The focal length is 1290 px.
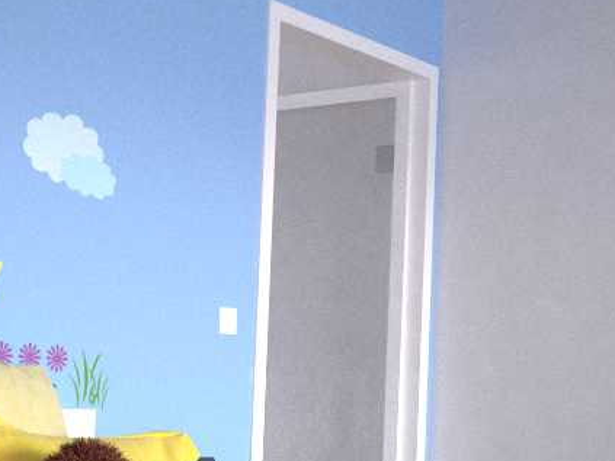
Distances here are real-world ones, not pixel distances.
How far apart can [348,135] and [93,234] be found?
1.80 meters

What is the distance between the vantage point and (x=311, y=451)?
198 inches

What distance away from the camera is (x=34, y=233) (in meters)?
3.35

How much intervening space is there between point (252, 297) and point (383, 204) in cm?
108

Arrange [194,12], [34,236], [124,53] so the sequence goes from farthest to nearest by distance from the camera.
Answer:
[194,12] > [124,53] > [34,236]

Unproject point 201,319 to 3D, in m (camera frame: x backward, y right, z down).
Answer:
(-3.87, -0.32, 0.27)

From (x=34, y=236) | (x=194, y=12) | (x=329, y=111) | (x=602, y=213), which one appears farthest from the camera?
(x=329, y=111)

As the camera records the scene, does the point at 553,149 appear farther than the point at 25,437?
Yes

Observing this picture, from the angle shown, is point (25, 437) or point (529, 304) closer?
point (25, 437)

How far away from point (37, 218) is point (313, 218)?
1939mm

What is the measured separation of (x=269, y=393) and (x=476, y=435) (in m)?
0.87

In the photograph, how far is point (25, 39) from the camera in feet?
11.0

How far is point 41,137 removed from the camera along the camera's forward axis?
133 inches

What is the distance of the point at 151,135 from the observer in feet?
12.2

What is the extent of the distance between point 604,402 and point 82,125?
209 centimetres

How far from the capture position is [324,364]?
5042mm

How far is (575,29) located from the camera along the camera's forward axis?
15.6ft

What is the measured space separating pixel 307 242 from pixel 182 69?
4.78 feet

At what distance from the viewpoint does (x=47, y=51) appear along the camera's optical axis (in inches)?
135

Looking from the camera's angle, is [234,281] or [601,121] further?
[601,121]

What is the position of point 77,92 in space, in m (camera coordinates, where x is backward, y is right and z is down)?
(-3.50, -0.63, -0.38)

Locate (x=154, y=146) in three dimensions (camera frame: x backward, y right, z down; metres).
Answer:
(-3.74, -0.44, -0.24)

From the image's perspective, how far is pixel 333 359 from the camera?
5025 mm
